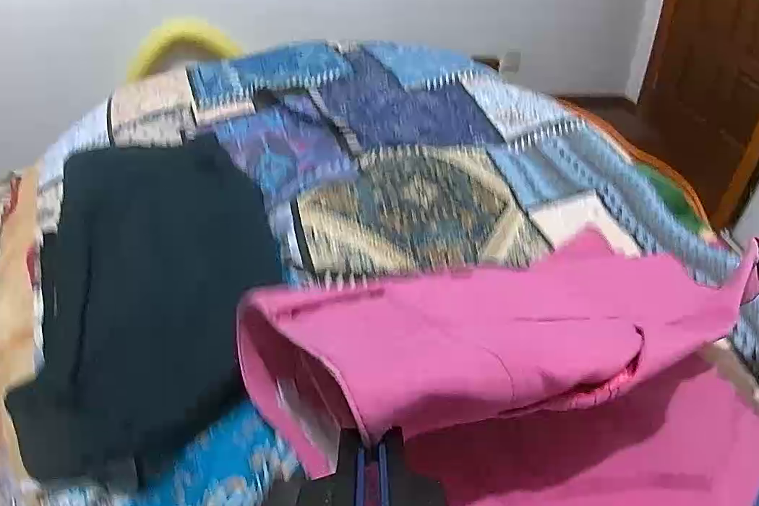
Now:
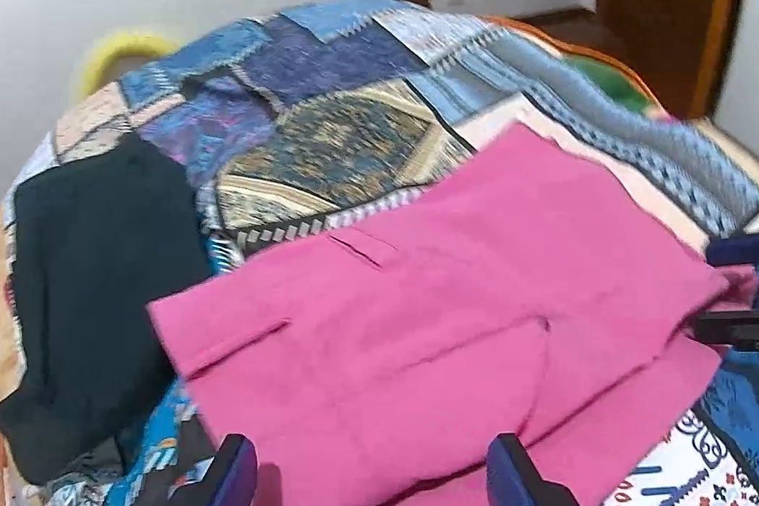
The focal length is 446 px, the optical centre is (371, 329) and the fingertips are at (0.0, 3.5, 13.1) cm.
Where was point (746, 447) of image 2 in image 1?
out of view
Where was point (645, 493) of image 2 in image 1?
out of view
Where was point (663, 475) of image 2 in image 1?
out of view
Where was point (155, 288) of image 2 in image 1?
[221, 310]
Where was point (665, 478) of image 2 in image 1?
out of view
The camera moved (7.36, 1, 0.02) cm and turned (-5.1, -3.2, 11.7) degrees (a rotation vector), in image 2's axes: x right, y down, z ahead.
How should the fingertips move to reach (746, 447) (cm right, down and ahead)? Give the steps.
Same point in image 1: out of view, so can't triangulate
Estimated depth: about 12.7 cm
Right of the camera: about 15.1 cm
Down from the camera: about 4.8 cm
Offset = (right, down, depth) - fingertips = (15.1, 4.8, 12.7) - (0.0, 3.5, 13.1) = (15.1, 1.3, -0.4) cm
If I closed now, would that point be between the fingertips? no
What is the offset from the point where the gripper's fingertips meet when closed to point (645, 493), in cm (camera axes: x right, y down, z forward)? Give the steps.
Same point in image 1: out of view, so can't triangulate
Estimated depth: about 12.3 cm
Right of the camera: about 9.3 cm
Down from the camera: about 5.6 cm
Offset = (right, down, depth) - fingertips = (9.3, 5.6, 12.3) - (0.0, 3.5, 13.1) = (9.3, 2.1, -0.8) cm
If I closed now, would that point be between the fingertips? no
